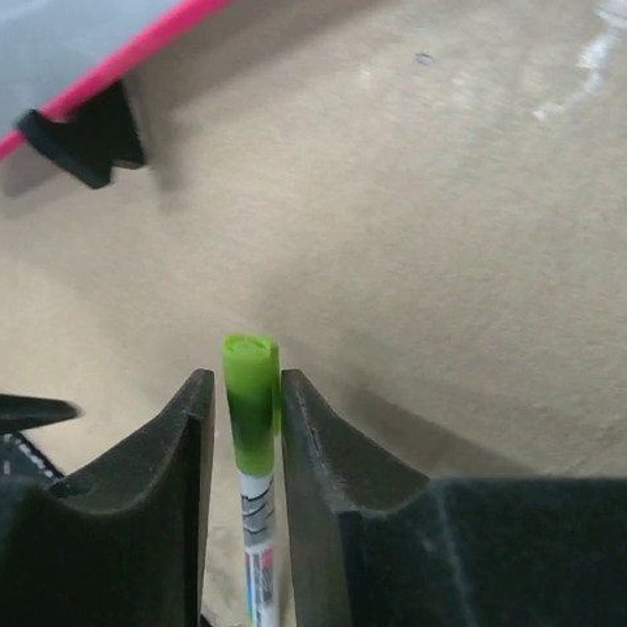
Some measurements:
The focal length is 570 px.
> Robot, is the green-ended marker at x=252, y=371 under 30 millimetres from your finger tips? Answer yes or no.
Yes
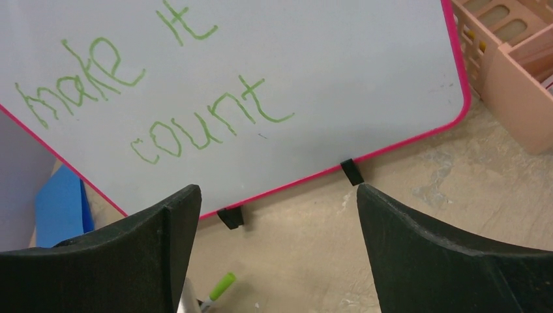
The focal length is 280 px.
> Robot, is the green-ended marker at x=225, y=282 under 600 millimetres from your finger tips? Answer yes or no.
Yes
